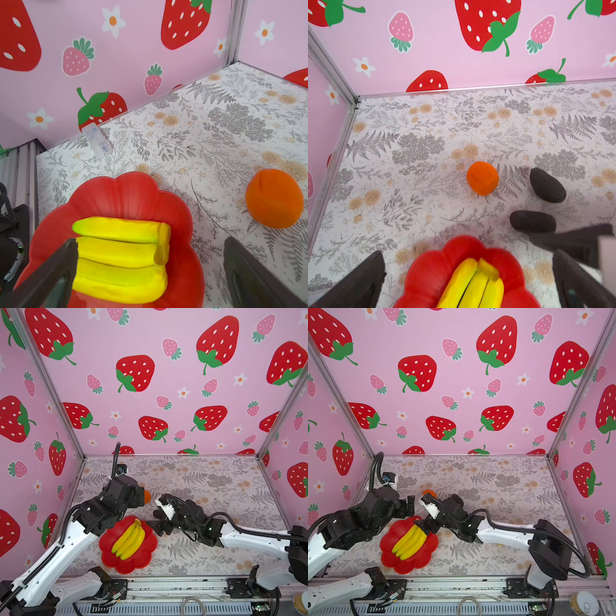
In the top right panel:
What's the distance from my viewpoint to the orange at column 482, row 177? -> around 38.0 cm
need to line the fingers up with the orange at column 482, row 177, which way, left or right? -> right
